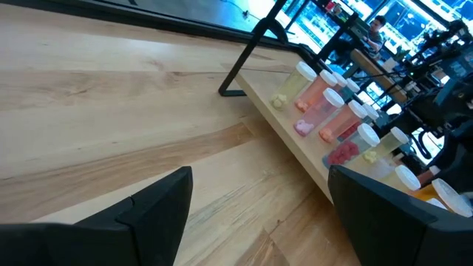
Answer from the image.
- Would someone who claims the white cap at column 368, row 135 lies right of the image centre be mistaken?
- No
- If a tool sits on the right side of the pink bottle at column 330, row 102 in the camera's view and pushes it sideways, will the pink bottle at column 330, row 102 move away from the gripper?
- No
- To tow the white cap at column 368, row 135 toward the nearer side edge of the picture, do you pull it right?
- Yes
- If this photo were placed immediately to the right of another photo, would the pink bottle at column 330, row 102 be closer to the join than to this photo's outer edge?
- No
